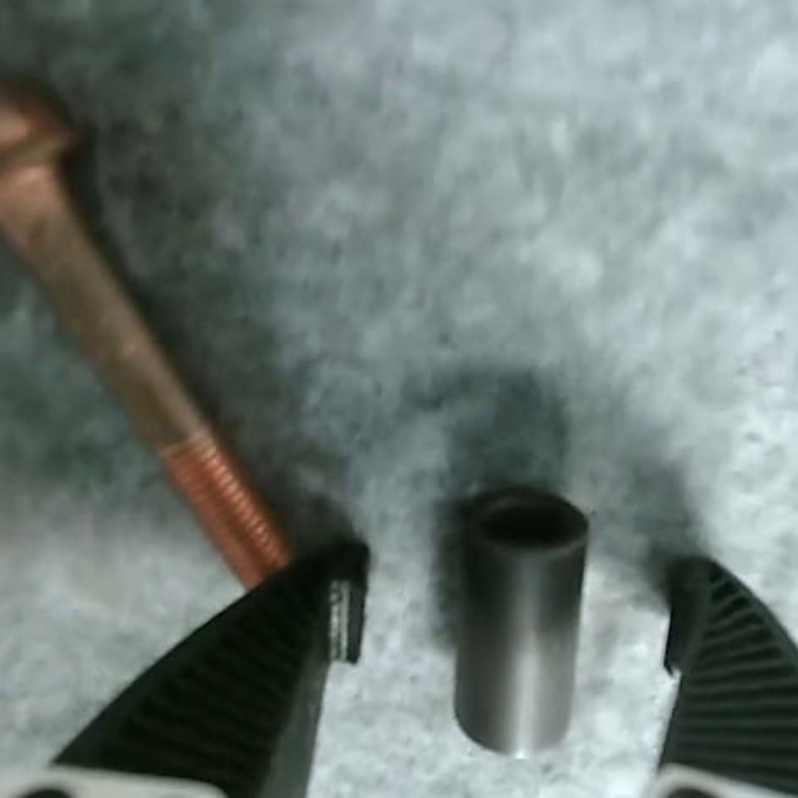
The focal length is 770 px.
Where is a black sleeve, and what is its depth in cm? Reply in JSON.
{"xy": [521, 577], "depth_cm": 10.9}
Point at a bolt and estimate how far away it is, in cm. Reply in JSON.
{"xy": [101, 332], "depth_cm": 10.3}
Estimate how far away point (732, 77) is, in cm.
9.7
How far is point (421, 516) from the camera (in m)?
0.124
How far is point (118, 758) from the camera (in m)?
0.079
